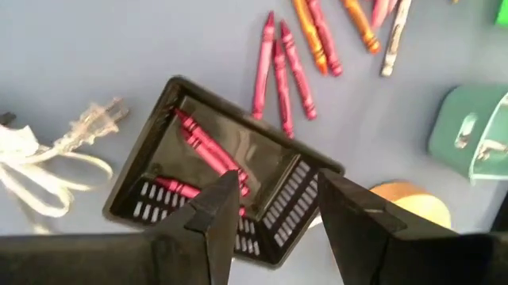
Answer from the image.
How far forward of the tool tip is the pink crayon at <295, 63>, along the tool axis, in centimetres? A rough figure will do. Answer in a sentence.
It's 14 cm.
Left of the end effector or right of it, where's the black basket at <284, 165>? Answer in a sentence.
Pretty sure it's right.
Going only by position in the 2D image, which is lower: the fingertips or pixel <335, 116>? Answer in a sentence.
In the 2D image, the fingertips appear lower than pixel <335, 116>.
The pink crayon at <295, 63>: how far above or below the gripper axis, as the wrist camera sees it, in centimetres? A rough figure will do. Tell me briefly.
Approximately 4 cm up.
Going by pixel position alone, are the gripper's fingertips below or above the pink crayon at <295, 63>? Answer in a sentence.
The gripper's fingertips appear below the pink crayon at <295, 63> in the image.
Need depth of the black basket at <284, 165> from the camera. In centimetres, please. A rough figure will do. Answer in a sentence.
It's roughly 26 cm from the lens.
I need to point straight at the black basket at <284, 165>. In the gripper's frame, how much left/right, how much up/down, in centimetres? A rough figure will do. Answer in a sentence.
Move the gripper 2 cm to the right and 6 cm down.
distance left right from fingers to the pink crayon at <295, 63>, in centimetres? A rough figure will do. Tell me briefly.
From here, 3 cm to the right.
